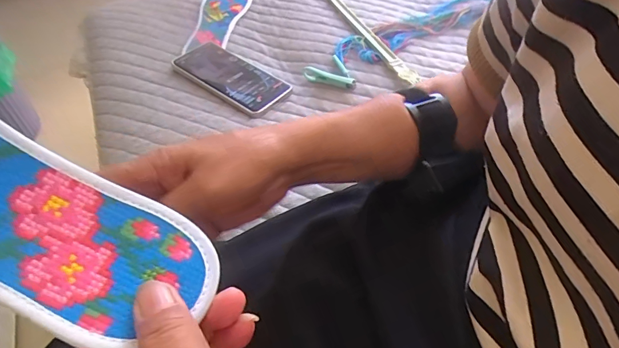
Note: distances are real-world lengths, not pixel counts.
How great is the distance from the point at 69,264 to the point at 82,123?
43.29 inches

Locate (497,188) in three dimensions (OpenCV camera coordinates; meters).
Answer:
(0.108, 0.008, 0.231)

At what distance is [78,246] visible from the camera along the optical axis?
15.9 centimetres

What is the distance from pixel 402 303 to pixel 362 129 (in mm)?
125

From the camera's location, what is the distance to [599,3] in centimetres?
17.2

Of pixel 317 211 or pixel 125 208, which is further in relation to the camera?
pixel 317 211

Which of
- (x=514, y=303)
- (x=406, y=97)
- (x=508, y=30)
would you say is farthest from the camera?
(x=406, y=97)

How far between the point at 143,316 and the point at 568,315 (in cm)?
17.9

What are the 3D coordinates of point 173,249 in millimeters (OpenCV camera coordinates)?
(-58, 32, 171)

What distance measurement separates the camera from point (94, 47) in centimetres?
62.9

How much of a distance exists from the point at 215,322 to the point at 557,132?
6.47 inches

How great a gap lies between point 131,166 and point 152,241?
3.05 inches

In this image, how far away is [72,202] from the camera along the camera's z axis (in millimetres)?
166

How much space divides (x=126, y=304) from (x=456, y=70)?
1.760 feet

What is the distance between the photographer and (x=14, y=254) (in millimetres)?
151

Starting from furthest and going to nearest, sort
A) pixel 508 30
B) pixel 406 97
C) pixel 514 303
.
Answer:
pixel 406 97
pixel 508 30
pixel 514 303

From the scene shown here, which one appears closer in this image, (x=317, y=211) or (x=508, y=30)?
(x=508, y=30)

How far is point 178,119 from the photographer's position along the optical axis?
509 millimetres

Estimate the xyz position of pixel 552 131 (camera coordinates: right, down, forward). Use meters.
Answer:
(0.106, -0.018, 0.177)

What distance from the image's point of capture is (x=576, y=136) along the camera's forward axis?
0.534 ft

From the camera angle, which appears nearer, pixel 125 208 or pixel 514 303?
pixel 125 208

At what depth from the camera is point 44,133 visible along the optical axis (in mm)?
1067

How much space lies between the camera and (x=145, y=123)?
0.510 metres
